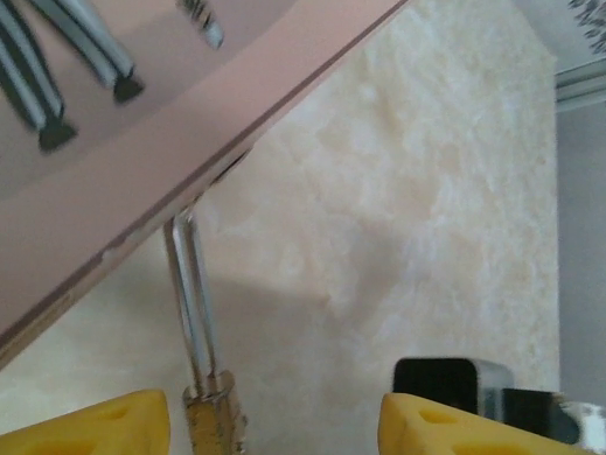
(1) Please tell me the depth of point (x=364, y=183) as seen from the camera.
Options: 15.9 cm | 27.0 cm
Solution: 27.0 cm
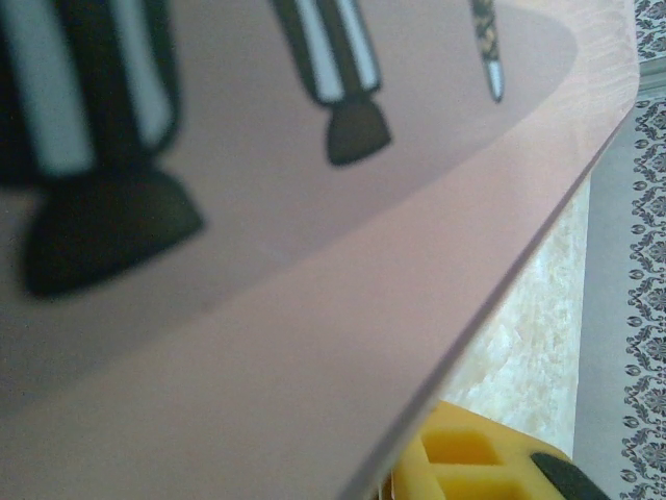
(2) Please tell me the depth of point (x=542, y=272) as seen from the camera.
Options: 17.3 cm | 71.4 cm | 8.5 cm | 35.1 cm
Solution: 35.1 cm
